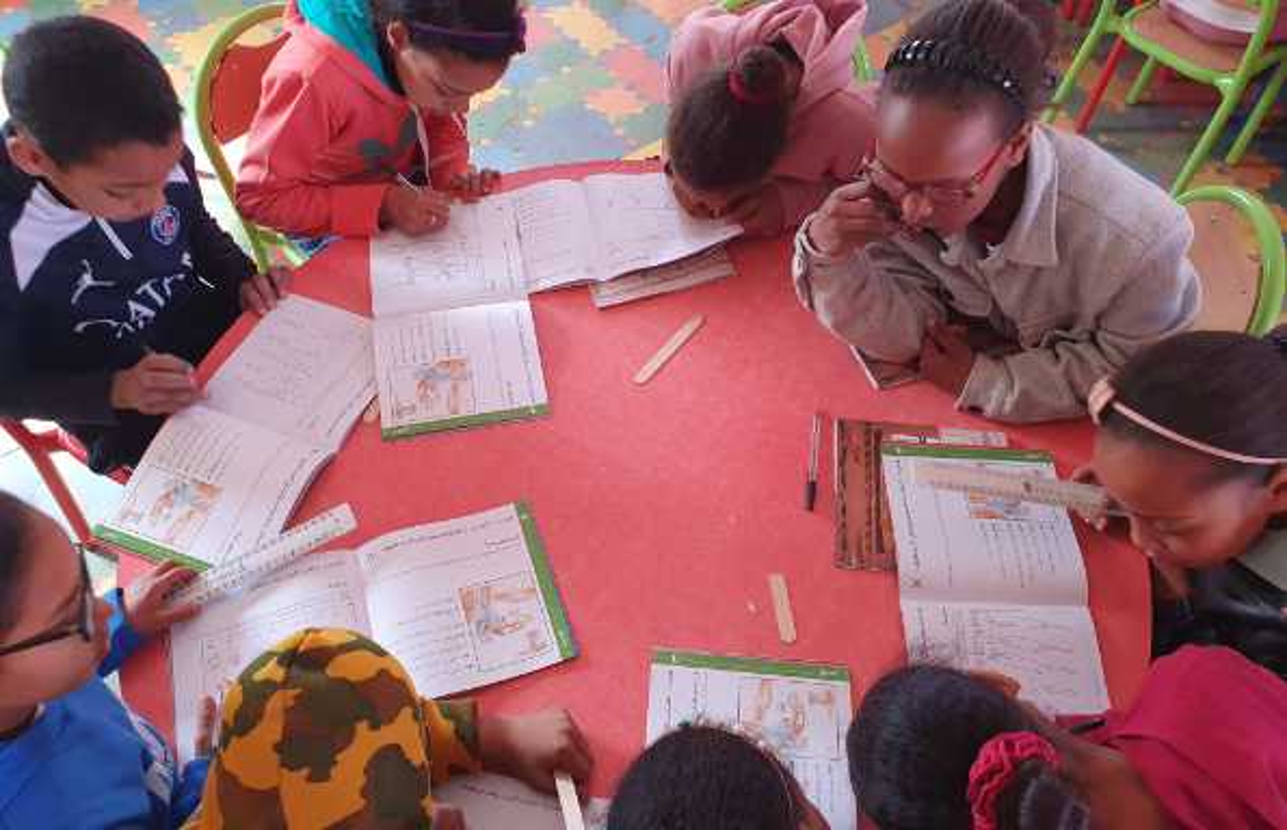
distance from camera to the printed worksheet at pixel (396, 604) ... 1.120 m
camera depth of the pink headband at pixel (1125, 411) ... 1.062 m
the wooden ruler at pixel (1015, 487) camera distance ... 1.210 m
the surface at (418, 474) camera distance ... 1.217 m
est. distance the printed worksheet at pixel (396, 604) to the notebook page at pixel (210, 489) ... 0.234 m
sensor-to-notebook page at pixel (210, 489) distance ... 1.189 m
